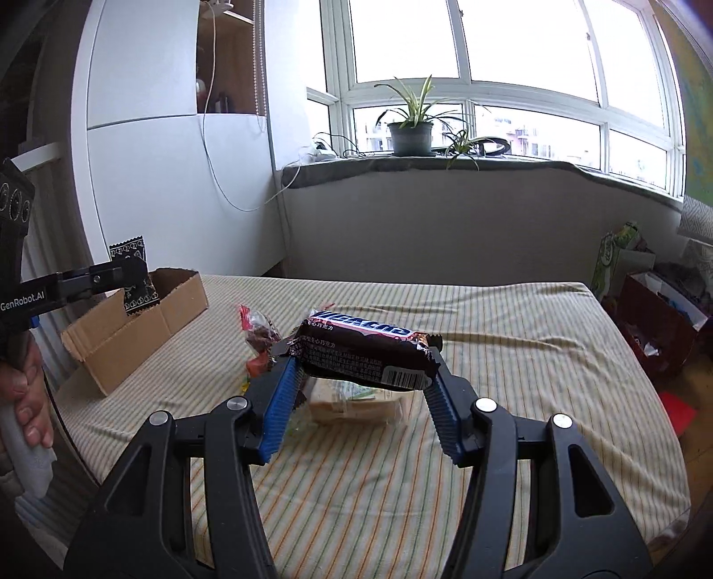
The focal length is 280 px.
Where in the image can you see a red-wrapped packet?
[259,328]

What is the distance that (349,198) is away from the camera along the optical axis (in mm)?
817

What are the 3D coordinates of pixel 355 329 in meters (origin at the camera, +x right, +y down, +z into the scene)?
(-0.001, 0.020, 0.110)

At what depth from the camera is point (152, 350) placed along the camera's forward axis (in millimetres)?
305

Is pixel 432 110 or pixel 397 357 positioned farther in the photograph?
pixel 432 110

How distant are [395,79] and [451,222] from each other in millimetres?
1039

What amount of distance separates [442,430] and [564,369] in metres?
0.252

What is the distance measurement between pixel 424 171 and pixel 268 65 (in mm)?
660

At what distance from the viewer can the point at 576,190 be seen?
58.9 centimetres

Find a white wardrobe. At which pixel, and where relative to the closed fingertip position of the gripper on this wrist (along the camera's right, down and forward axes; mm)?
(156, 178), offset (-433, -257, 314)

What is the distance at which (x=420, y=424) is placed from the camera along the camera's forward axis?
206 millimetres

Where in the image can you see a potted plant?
[410,129]

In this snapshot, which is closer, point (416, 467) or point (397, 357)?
point (397, 357)

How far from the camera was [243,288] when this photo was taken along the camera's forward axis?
18.63 inches

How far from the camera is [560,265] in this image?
697 millimetres

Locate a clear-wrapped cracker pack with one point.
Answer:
[357,401]

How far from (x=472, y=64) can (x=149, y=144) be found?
1.541 m

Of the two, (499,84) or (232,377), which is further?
(499,84)

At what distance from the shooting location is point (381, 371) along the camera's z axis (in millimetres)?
104

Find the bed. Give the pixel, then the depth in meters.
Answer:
(490, 356), 0.269 meters

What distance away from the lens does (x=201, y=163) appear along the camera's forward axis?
56.0 centimetres

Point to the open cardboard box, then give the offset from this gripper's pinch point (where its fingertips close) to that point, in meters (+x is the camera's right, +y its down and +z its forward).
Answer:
[134,330], offset (-0.298, 0.029, 0.143)

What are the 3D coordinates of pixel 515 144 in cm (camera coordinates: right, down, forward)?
(87.6, -75.8, 119.9)
